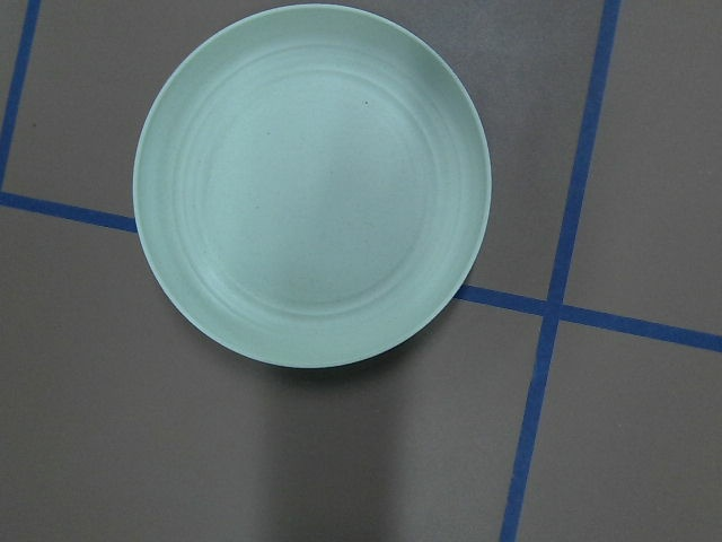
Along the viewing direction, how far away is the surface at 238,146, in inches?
14.0
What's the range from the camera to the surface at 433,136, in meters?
0.339
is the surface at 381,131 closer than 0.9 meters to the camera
Yes.
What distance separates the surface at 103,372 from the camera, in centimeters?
37.2
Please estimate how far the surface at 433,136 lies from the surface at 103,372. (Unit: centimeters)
28.3
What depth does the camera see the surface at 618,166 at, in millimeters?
335
